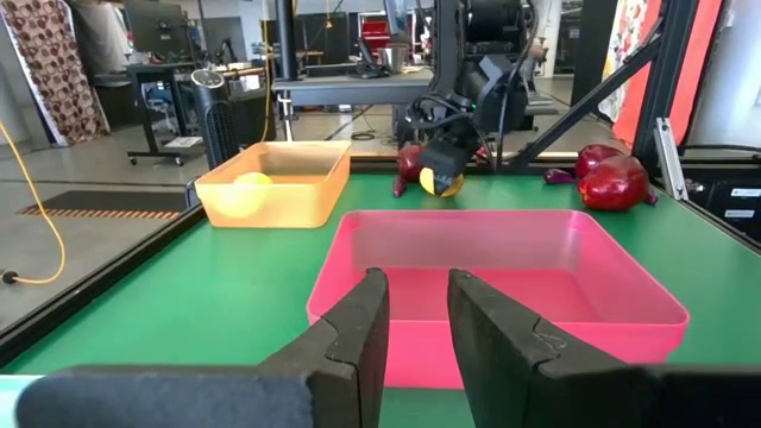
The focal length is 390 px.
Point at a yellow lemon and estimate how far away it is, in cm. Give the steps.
Position in the image: (244, 194)
Edge pixels: (226, 185), (263, 204)
Size in the image = sqrt((263 - 226)^2 + (204 - 185)^2) = 42 px
True size: about 5.2 cm
Depth = focal length * true size / size in the image = 390 * 5.2 / 42 = 48.3 cm
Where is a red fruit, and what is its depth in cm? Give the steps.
Position in the image: (614, 188)
Edge pixels: (602, 161), (625, 209)
Size in the image = sqrt((625 - 602)^2 + (209 - 161)^2) = 53 px
True size: about 7.9 cm
Depth = focal length * true size / size in the image = 390 * 7.9 / 53 = 58.1 cm
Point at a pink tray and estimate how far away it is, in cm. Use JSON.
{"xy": [545, 255], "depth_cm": 42.0}
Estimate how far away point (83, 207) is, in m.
3.272
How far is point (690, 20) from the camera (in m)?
0.615
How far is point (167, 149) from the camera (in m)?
4.604
